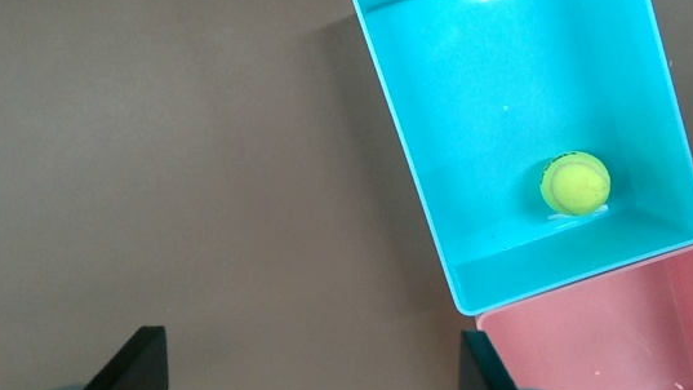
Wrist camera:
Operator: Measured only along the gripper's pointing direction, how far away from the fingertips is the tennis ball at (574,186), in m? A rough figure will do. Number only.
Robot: 0.33
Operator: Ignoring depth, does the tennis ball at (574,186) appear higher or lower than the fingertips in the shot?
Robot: higher
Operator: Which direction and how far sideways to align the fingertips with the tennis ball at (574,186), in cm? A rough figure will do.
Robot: right 24
